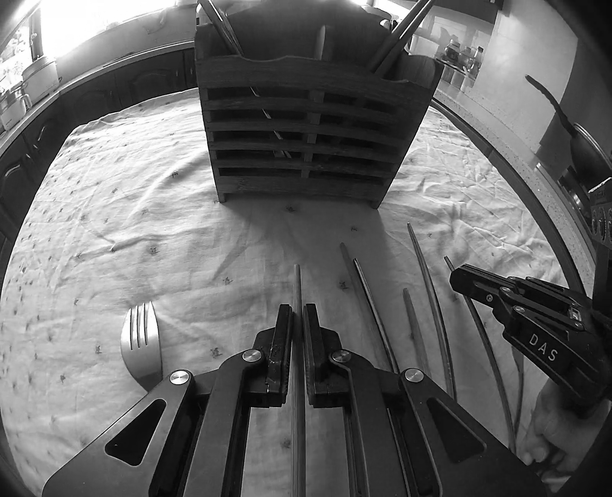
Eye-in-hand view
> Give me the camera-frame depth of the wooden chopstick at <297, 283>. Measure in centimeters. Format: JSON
{"result_cm": 14.4}
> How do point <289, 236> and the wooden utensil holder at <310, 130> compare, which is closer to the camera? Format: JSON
{"result": "wooden utensil holder at <310, 130>"}
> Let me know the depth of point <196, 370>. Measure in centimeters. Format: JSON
{"result_cm": 11.5}
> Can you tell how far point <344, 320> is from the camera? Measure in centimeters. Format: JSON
{"result_cm": 14.2}
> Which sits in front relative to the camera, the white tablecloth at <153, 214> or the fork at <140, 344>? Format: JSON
{"result": "fork"}
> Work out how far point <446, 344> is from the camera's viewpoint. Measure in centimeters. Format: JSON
{"result_cm": 13.6}
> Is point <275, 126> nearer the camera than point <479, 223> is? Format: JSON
{"result": true}
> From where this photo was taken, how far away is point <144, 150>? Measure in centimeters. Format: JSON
{"result_cm": 22.2}
